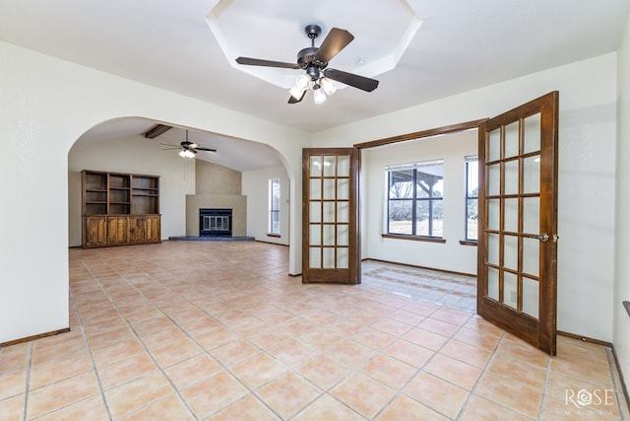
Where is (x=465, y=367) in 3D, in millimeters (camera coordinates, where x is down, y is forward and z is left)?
(1187, 2094, -1138)

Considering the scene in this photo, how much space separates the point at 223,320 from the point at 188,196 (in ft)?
26.9

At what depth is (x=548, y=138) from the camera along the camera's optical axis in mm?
2266

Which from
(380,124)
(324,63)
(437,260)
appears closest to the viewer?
(324,63)

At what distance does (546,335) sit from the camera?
7.43ft

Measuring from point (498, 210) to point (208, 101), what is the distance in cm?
362

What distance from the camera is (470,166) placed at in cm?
489

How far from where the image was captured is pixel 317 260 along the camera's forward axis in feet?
14.7

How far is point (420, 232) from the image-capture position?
562 cm

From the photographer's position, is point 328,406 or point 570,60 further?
point 570,60

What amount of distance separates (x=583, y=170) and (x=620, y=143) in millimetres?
334

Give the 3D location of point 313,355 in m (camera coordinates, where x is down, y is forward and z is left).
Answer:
(1.18, 2.25, 0.01)

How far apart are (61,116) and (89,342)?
2.06 meters

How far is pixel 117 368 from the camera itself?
6.73 feet

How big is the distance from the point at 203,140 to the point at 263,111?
5275mm

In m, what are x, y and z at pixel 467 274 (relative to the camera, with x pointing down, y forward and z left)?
(1.12, 4.84, -2.66)

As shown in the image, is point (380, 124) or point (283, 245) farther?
point (283, 245)

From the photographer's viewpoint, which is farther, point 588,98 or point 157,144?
point 157,144

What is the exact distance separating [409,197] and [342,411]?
475 centimetres

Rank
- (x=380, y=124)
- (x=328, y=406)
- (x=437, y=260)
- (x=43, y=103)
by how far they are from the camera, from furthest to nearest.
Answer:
(x=437, y=260) → (x=380, y=124) → (x=43, y=103) → (x=328, y=406)

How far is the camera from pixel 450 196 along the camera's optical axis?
505 cm

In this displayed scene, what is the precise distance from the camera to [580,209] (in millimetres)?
2523

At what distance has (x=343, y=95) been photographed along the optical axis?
333 cm
